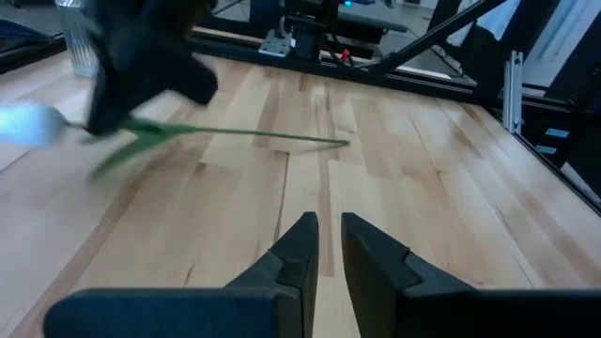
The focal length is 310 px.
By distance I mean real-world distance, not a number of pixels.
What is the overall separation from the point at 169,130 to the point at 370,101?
12.62 inches

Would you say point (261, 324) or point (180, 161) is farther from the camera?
point (180, 161)

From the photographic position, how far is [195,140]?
0.326m

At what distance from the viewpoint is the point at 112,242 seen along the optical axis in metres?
0.207

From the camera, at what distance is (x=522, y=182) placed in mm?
376

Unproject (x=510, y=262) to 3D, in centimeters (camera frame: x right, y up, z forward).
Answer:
(18.0, -7.9, 26.2)

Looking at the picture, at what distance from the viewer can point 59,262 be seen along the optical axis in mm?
189

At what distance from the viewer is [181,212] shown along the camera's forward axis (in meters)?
0.241

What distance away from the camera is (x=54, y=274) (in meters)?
0.182

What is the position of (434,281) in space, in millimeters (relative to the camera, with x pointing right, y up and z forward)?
(26, -22, 60)

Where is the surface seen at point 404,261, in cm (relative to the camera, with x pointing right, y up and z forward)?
(2.3, -2.0, 6.9)

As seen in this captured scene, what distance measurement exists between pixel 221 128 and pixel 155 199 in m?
0.132

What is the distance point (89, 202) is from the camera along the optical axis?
0.232 metres

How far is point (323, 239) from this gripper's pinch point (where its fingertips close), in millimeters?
140

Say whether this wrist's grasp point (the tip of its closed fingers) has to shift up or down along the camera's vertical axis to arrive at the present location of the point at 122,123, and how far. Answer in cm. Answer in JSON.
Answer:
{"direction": "up", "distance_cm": 6.0}

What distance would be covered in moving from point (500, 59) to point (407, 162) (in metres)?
0.343

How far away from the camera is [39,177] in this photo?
24.3cm

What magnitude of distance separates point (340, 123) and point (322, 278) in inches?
9.98

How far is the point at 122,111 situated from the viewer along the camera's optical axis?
0.798 ft

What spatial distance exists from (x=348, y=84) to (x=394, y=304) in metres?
0.533

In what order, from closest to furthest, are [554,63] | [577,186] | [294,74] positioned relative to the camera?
[577,186] → [294,74] → [554,63]

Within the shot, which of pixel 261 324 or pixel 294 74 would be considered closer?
pixel 261 324

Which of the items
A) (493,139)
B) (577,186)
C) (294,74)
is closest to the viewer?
(577,186)

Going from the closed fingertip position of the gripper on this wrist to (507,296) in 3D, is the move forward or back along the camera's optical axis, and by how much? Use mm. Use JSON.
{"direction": "back", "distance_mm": 75}

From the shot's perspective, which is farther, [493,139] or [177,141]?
[493,139]

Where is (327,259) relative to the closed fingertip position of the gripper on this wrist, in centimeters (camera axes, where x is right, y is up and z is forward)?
(0.8, -4.7, 12.0)
